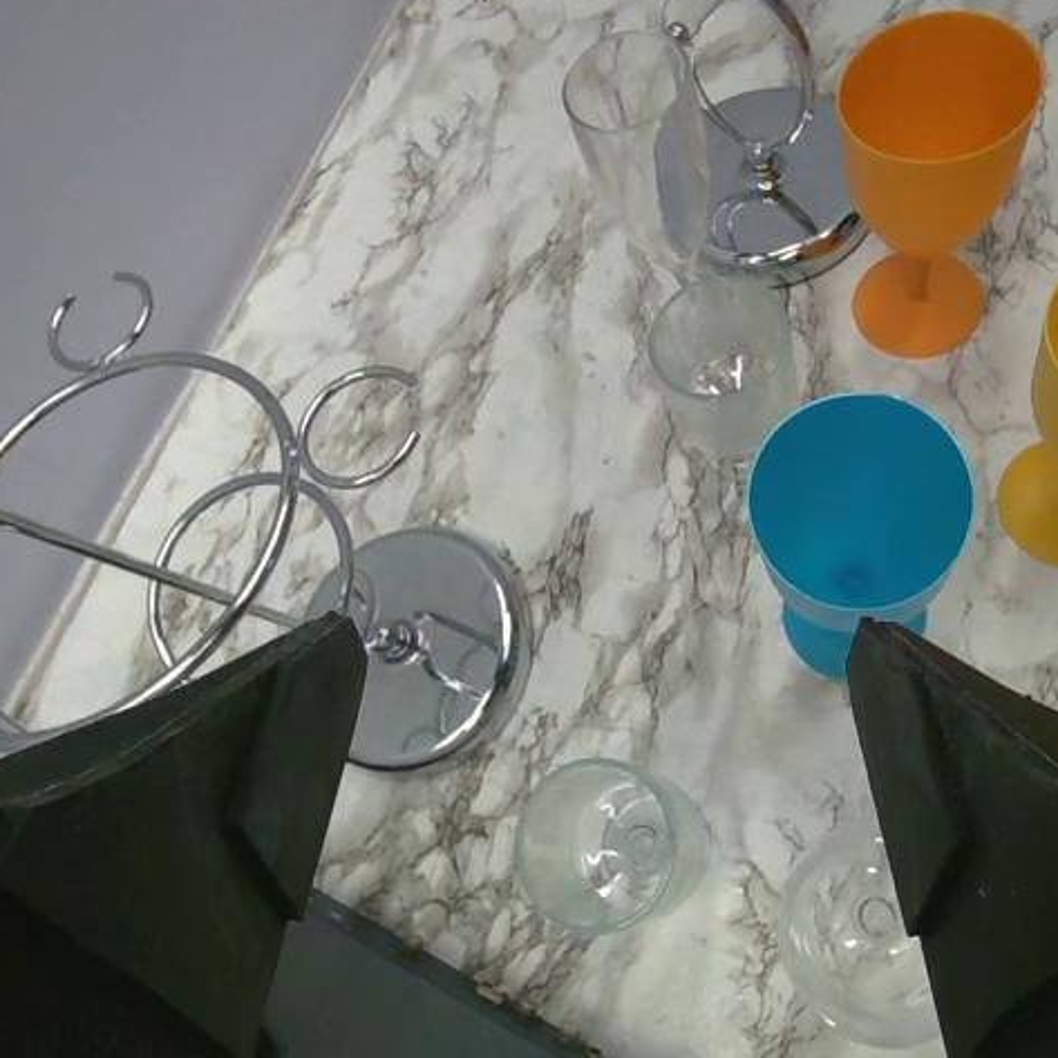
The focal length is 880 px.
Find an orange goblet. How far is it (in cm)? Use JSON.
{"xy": [940, 95], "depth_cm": 41.1}
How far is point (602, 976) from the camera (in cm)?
43.9
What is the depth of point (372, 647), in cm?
48.8
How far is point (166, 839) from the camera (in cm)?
9.1
